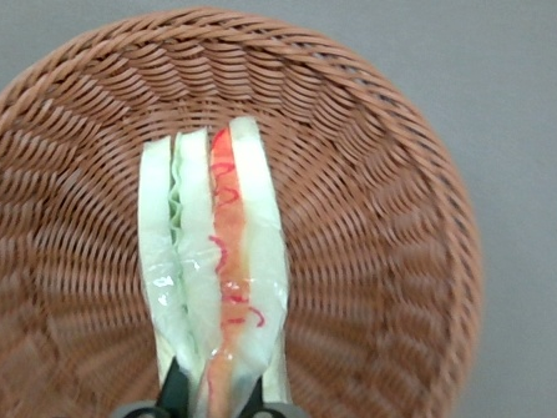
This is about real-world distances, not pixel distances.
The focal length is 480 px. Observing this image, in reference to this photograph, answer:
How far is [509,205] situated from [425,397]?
0.429ft

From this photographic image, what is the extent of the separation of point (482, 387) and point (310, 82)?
22.5 centimetres

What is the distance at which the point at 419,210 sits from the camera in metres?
0.260

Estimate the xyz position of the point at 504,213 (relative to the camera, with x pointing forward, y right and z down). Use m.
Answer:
(0.306, 0.140, 0.003)

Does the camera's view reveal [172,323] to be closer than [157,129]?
Yes

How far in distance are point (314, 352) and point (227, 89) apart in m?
0.166

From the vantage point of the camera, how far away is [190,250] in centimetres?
14.9

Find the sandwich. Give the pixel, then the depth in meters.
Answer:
[216, 256], 0.148 meters

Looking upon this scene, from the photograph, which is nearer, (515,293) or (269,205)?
(269,205)

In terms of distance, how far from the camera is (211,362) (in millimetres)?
133

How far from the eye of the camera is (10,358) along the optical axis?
27.2 cm

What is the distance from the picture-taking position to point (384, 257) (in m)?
0.291

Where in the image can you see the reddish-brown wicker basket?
(40, 246)

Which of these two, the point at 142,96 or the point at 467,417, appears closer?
the point at 142,96

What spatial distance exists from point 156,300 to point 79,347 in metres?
0.183

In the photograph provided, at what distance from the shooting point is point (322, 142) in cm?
28.5

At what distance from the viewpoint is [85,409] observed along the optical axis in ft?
0.951

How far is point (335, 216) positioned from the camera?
28.9 centimetres

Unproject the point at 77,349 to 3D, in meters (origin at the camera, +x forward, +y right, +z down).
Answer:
(0.294, -0.126, 0.088)
